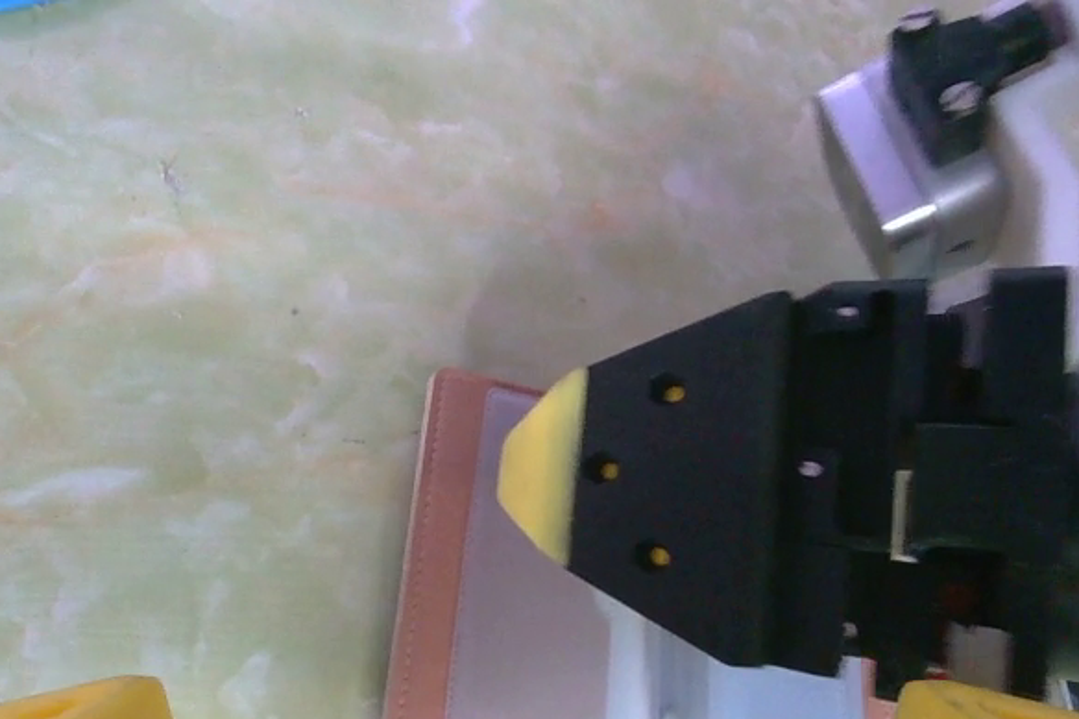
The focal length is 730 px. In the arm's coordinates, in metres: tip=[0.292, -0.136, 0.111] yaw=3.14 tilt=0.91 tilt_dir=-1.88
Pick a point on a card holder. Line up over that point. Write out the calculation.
Card holder: at (425, 610)
Spot straight below the gripper: (390, 684)
Error right in the image: about 0.008 m
Error up in the image: about 0.019 m
Image right, in the arm's axes = (cos(yaw), sin(yaw)) = (cos(3.14), sin(3.14)) = (-1.000, 0.002)
Image up, in the arm's axes = (-sin(yaw), cos(yaw)) = (-0.002, -1.000)
Move = error right * image right + error up * image up = 0.008 * (-1.000, 0.002) + 0.019 * (-0.002, -1.000) = (-0.008, -0.019) m
Target = tip + move = (0.292, -0.136) + (-0.008, -0.019) = (0.284, -0.155) m
Length of the move = sqrt((-0.008)^2 + (-0.019)^2) = 0.021 m
Already lined up (within 0.02 m)? 0.021 >= 0.02, so no
